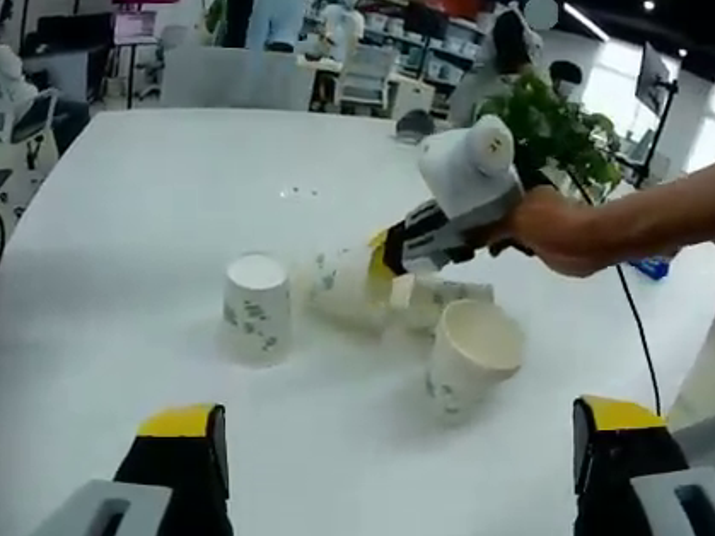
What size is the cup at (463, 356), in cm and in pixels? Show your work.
Actual size ≈ 9.0 cm
Endpoints: (428, 392), (506, 314)
Size in the image = √((506 − 428)² + (392 − 314)²) = 110 px
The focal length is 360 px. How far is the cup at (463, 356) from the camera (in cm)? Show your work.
Distance = focal length × actual size / size in the image = 360 × 9.0 / 110 = 29.5 cm
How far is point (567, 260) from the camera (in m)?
0.273
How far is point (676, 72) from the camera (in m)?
3.563
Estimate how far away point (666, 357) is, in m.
0.447
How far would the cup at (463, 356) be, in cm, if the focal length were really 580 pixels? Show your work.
Distance = focal length × actual size / size in the image = 580 × 9.0 / 110 = 47.5 cm
